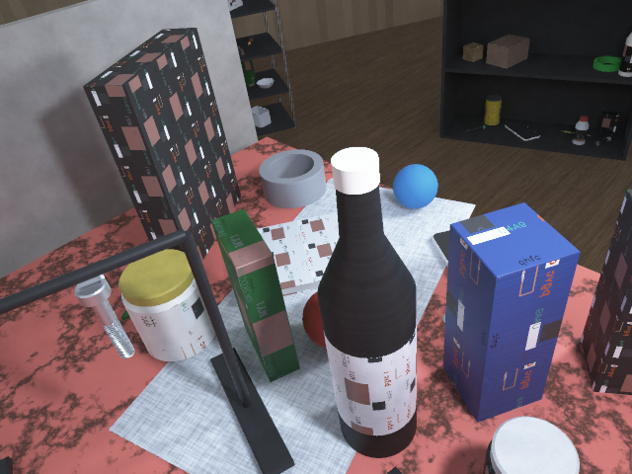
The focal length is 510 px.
What is the distance between the camera and the box at (168, 136)?
(A) 63.4 centimetres
(B) 131.8 centimetres
(A) 63.4 centimetres
Compare the depth of the spot at pixel (386, 326) and the jar at (166, 305). Which is farther?
(A) the spot at pixel (386, 326)
(B) the jar at (166, 305)
(B) the jar at (166, 305)
which is nearer, the spot at pixel (421, 205) or the spot at pixel (426, 347)
(A) the spot at pixel (421, 205)
(B) the spot at pixel (426, 347)
(B) the spot at pixel (426, 347)
Tell me how far it is between the jar at (166, 305) and the box at (168, 136).
(A) 12.0 centimetres
(B) 21.9 centimetres
(B) 21.9 centimetres
What's the depth of the spot at pixel (326, 424) in this frame?
(A) 51.0 centimetres
(B) 77.8 centimetres
(A) 51.0 centimetres
